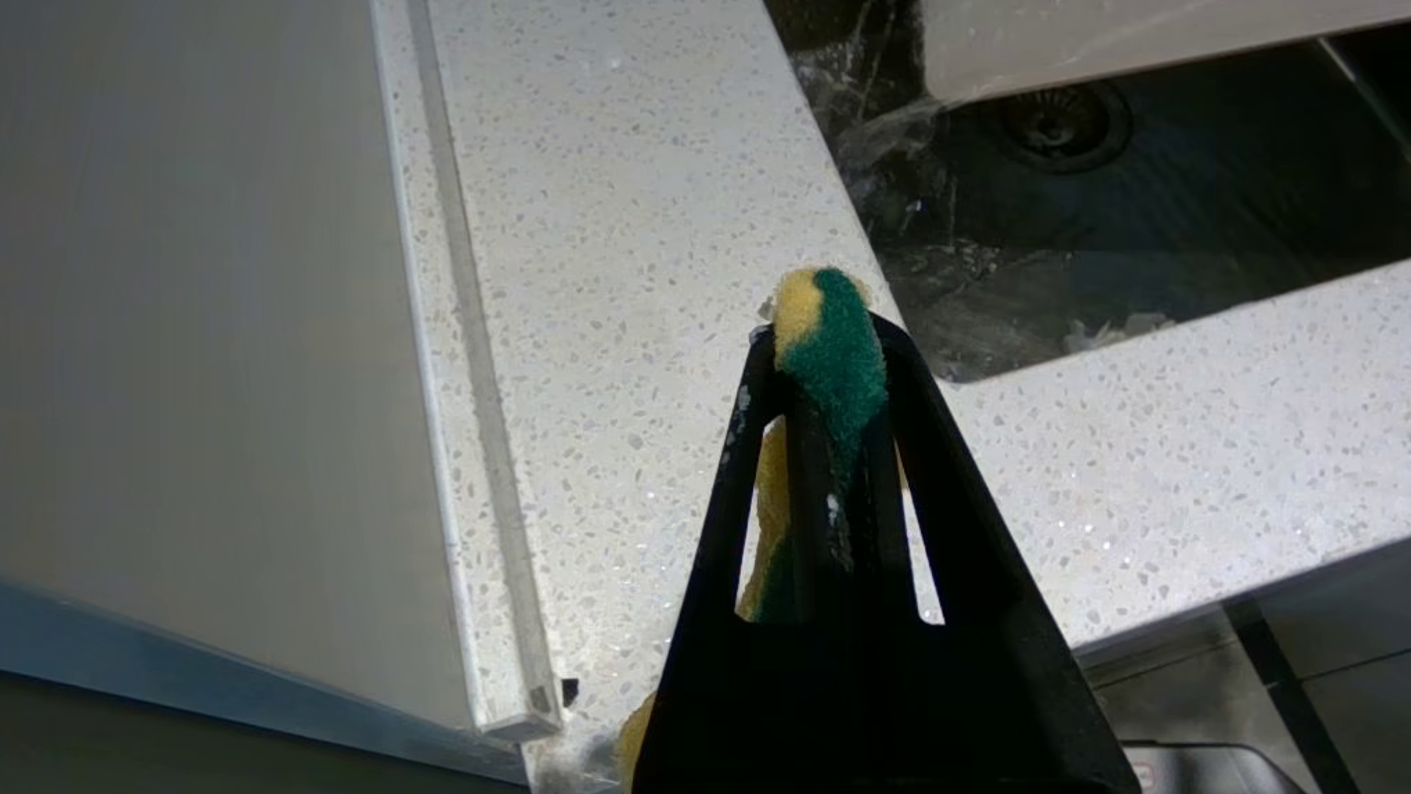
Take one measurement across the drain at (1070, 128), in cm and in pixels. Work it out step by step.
Real size ≈ 10.4 cm
Endpoints: (1004, 141), (1130, 118)
Size in pixels = √((1130 - 1004)² + (141 - 118)²) = 128 px
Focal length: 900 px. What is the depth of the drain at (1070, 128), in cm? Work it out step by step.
Distance = focal length · real size / size in pixels = 900 · 10.4 / 128 = 73.1 cm
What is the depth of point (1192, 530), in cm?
30.8
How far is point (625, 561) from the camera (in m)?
0.307
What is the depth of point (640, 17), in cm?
43.1
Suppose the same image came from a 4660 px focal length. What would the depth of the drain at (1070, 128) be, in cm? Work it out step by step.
Distance = focal length · real size / size in pixels = 4660 · 10.4 / 128 = 378.6 cm
